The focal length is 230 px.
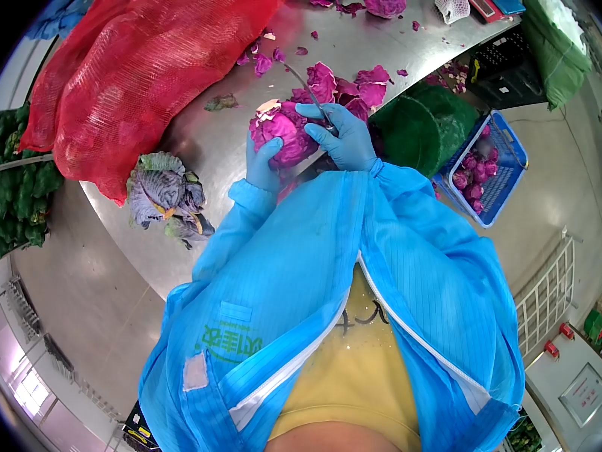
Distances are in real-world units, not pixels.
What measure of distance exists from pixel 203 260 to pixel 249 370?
0.290 meters

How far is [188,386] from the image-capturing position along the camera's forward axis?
12.0cm

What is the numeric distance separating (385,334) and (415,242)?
9.3 centimetres

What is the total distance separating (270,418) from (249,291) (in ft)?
0.359

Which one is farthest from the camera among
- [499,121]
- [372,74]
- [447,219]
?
[499,121]

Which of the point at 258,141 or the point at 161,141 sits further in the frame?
the point at 161,141

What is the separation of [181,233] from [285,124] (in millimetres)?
491

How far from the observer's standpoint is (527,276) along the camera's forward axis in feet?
4.318

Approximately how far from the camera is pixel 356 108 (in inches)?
19.43

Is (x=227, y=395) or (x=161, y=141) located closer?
(x=227, y=395)

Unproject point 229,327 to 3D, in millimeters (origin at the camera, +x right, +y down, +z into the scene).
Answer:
(-61, 84, 176)

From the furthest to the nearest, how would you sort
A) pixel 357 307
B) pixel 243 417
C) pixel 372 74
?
1. pixel 372 74
2. pixel 357 307
3. pixel 243 417

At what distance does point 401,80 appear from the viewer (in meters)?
0.478

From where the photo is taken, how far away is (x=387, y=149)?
1.070 meters

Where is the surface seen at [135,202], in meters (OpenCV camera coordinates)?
(-0.429, -0.066, 0.490)

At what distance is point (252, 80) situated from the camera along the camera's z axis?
1.661ft

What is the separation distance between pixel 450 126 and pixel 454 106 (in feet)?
0.451

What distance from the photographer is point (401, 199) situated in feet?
1.061

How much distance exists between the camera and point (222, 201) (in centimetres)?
60.4

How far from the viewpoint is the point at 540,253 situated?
4.228 feet

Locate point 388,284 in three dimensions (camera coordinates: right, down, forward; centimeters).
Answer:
(7.1, 4.7, 17.6)

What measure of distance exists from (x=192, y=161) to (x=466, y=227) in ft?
2.205
